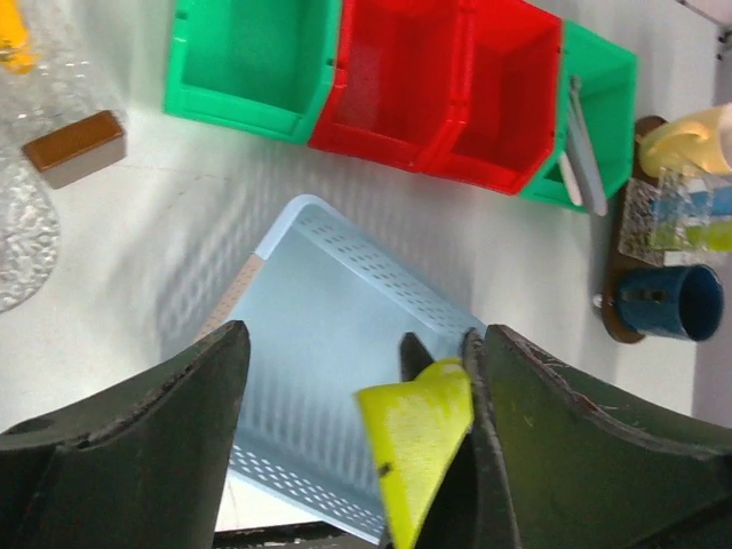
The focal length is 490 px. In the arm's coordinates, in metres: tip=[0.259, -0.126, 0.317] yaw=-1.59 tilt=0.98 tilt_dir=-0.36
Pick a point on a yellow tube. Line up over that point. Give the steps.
Yellow tube: at (2, 34)
Going straight down, the gripper lands at: (227, 309)
Offset right in the image ≈ -0.136 m
Offset up in the image ≈ 0.169 m
Image right, in the arm's axes = (cos(yaw), sin(yaw)) = (cos(-1.59), sin(-1.59)) = (-0.019, -1.000)
Image up, in the arm's axes = (-sin(yaw), cos(yaw)) = (1.000, -0.019)
Move = offset right × image right + offset up × image up = -0.136 × (-0.019, -1.000) + 0.169 × (1.000, -0.019) = (0.172, 0.133) m
New position = tip + move = (0.259, -0.126) + (0.172, 0.133) = (0.431, 0.007) m
Distance to move = √(0.172² + 0.133²) = 0.217 m
Lined up to begin with (within 0.02 m)? 0.217 ≥ 0.02, so no
